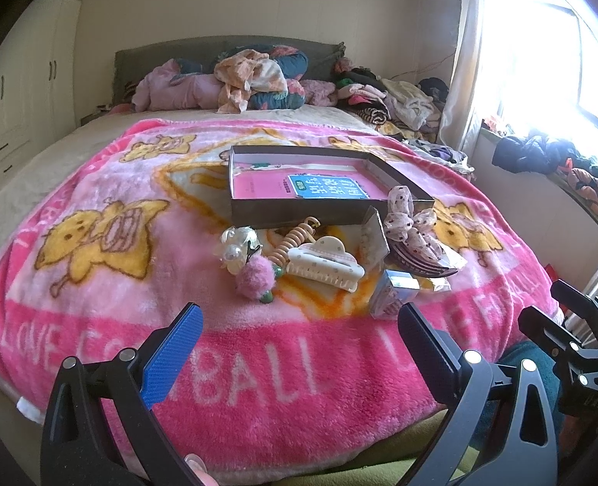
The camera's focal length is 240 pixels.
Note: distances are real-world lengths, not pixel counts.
From pixel <216, 172> to pixel <153, 189> it is 12 centimeters.
Pixel <216, 172> is at a depth of 40 centimeters.
Pixel <233, 395> lies at roughly 15 centimeters from the camera.
